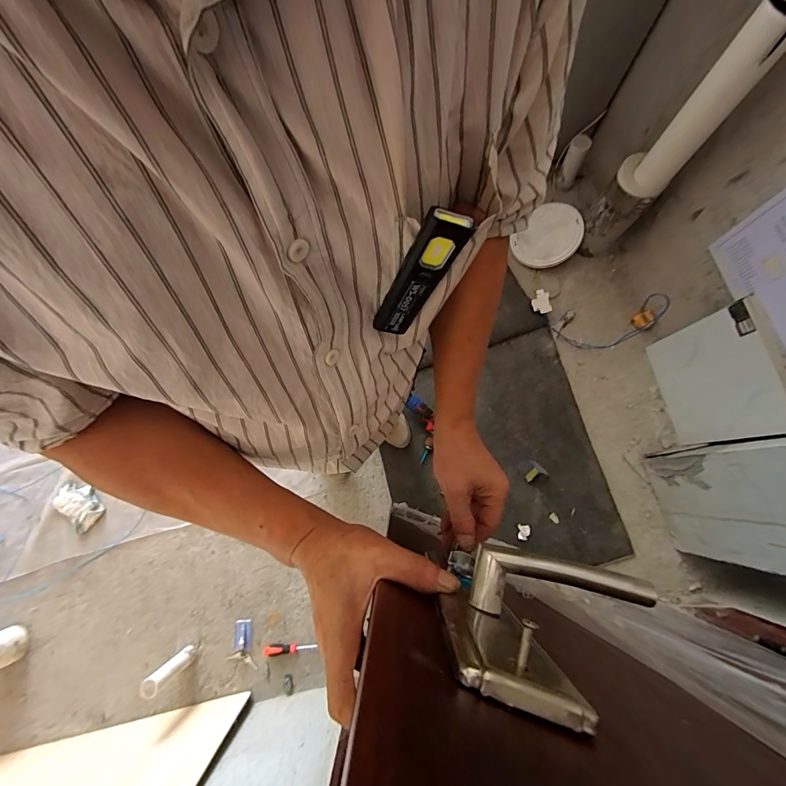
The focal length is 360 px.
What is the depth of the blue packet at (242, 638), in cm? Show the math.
Endpoints: (243, 619), (242, 653)
Real span ≈ 11.6 cm
Apparent span = √((243 − 242)² + (653 − 619)²) = 34 px
Distance = focal length × real span ÷ apparent span = 360 × 11.6 ÷ 34 = 122.8 cm
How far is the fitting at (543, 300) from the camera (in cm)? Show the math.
Endpoints: (541, 289), (541, 314)
Real span ≈ 10.0 cm
Apparent span = 314 − 289 = 25 px
Distance = focal length × real span ÷ apparent span = 360 × 10.0 ÷ 25 = 144.0 cm
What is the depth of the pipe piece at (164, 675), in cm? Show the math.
Endpoints: (140, 696), (196, 645)
Real span ≈ 23.1 cm
Apparent span = √((196 − 140)² + (696 − 645)²) = 76 px
Distance = focal length × real span ÷ apparent span = 360 × 23.1 ÷ 76 = 109.4 cm
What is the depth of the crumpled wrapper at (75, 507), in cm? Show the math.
Endpoints: (61, 485), (96, 523)
Real span ≈ 18.4 cm
Apparent span = √((96 − 61)² + (523 − 485)²) = 52 px
Distance = focal length × real span ÷ apparent span = 360 × 18.4 ÷ 52 = 127.4 cm
